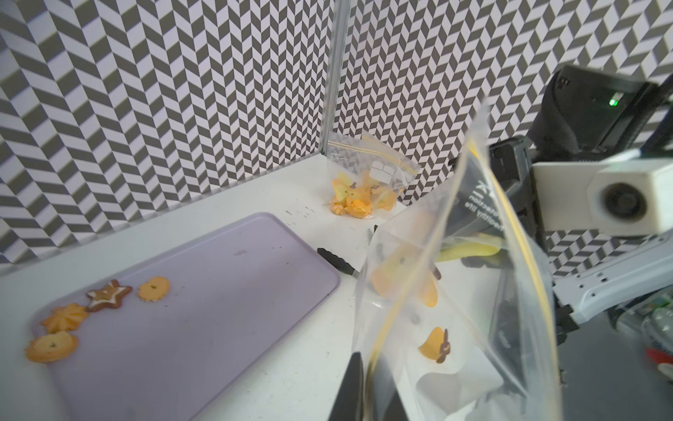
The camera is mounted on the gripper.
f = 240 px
Which of the two, pixel (199,66) or pixel (230,391), is further from the camera?

pixel (199,66)

Not the pixel distance, the real one: how far is pixel (230,391) from pixel (186,405)? I need it in centimeters. No need to be exact.

5

Can you tell how far pixel (186,405) is from the camera? I need it in centimeters. No need to be exact.

31

Pixel (401,51) and pixel (119,366): which of them is farther from the lens?

pixel (401,51)

distance from pixel (297,47) to pixel (401,51)? I need it in centimeters. No need to be exact.

29

